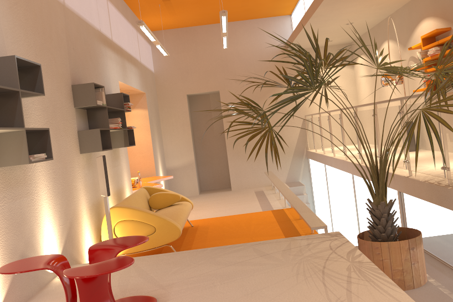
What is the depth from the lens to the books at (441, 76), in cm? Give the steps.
Edge pixels: (432, 76), (448, 77)
True size across the line of sight ~ 22.8 cm
Size in pixels = sqrt((448 - 432)**2 + (77 - 76)**2) = 16 px
Focal length ~ 490 px
Distance = focal length * true size / size in pixels = 490 * 22.8 / 16 = 698.2 cm
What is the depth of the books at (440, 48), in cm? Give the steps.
Edge pixels: (428, 51), (449, 47)
True size across the line of sight ~ 32.4 cm
Size in pixels = sqrt((449 - 428)**2 + (51 - 47)**2) = 21 px
Distance = focal length * true size / size in pixels = 490 * 32.4 / 21 = 756.0 cm
